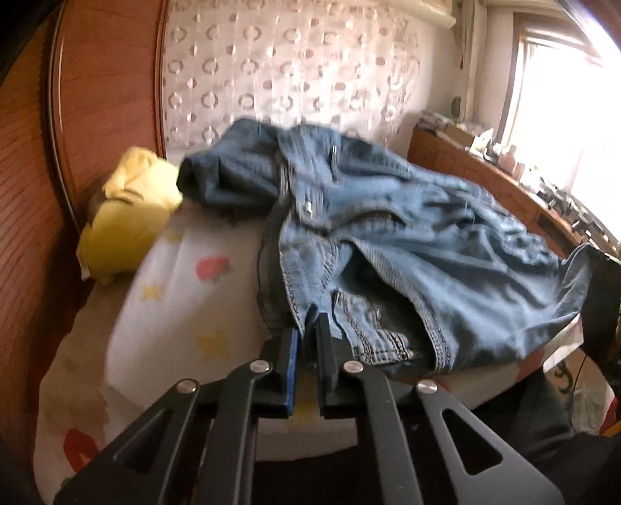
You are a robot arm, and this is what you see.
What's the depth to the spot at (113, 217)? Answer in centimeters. 35.3 centimeters or so.
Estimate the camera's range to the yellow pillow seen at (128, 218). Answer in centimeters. The yellow pillow seen at (128, 218) sits about 37.8 centimeters away.
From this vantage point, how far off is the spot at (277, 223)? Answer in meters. Roughly 0.231 meters.
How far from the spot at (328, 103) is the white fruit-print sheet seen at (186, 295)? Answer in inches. My estimate is 82.3 inches.
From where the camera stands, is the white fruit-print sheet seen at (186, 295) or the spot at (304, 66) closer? The closer one is the white fruit-print sheet seen at (186, 295).
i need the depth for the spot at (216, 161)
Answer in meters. Approximately 0.234 meters.
